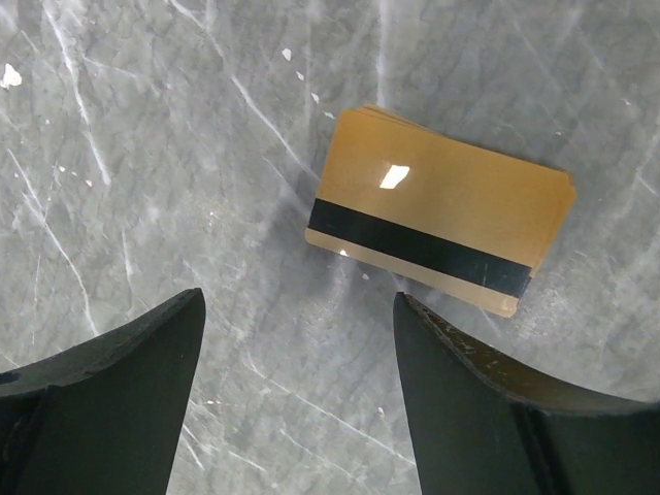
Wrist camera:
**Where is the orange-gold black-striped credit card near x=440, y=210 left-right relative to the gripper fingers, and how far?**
0.053 meters right

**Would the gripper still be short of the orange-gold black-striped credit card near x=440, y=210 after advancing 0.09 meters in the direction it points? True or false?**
False

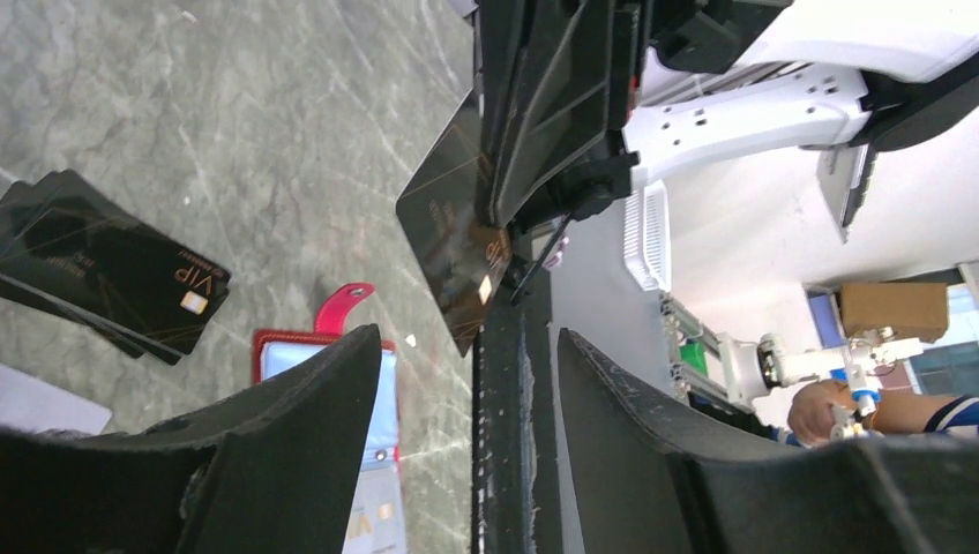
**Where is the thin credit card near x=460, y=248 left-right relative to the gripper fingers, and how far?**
0.004 meters left

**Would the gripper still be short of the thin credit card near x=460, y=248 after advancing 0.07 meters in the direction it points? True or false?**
False

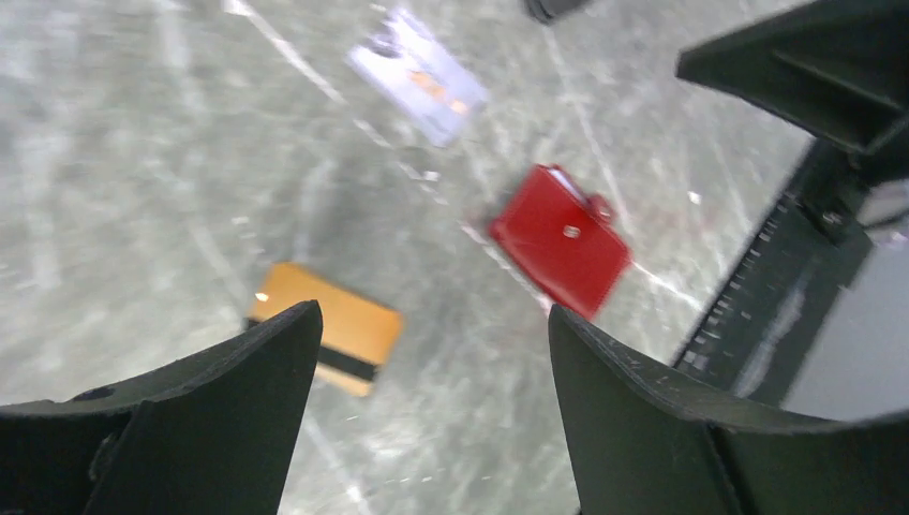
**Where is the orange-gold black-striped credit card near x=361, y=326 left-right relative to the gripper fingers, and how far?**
0.054 meters left

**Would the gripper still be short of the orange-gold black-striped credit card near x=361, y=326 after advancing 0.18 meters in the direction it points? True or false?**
False

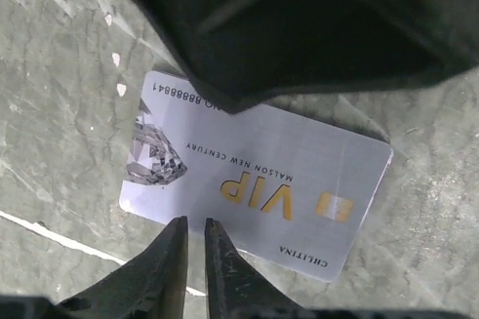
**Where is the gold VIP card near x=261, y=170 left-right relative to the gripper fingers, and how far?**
0.023 meters right

